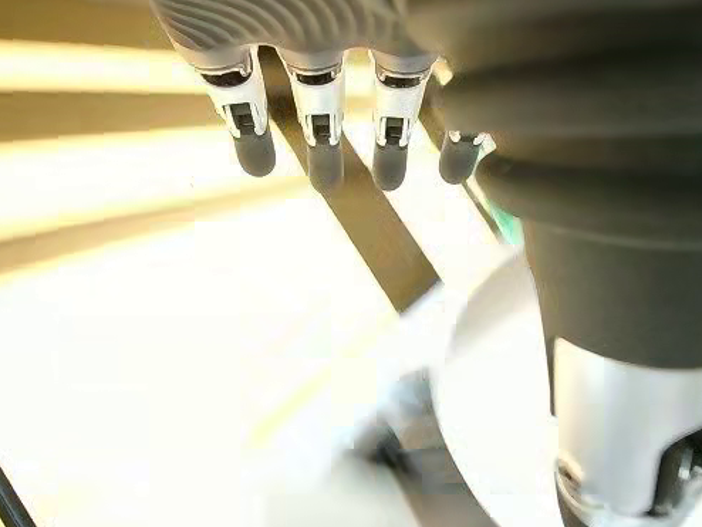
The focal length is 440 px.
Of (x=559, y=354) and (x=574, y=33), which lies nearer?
(x=574, y=33)

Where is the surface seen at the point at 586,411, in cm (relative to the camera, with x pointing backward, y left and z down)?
(-7.3, -3.8, 2.4)

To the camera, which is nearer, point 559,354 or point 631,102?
point 631,102

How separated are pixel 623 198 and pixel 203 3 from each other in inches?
2.90

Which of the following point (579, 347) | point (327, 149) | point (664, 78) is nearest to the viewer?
point (664, 78)

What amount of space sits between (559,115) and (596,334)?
3.2 cm

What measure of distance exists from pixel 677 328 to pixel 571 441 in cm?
2.9

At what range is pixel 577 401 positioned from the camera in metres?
0.073

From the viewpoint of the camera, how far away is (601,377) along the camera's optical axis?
0.225 ft

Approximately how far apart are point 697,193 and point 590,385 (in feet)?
0.110

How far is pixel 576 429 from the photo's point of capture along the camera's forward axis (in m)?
0.076

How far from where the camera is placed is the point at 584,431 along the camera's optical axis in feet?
0.245

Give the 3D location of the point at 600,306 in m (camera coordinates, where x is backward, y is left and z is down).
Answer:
(-0.064, -0.035, 0.006)

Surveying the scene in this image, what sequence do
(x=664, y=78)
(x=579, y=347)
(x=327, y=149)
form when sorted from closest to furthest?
1. (x=664, y=78)
2. (x=579, y=347)
3. (x=327, y=149)

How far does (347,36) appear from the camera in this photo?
0.281 feet

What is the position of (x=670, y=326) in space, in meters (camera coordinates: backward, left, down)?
(-0.060, -0.042, 0.008)

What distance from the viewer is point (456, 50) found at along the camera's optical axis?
0.061m

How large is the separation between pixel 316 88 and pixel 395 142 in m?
0.041

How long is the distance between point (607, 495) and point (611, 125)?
63 millimetres

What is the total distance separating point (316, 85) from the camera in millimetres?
130

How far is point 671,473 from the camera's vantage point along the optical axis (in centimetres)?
7.2

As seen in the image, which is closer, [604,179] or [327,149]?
[604,179]

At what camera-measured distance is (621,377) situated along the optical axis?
67mm
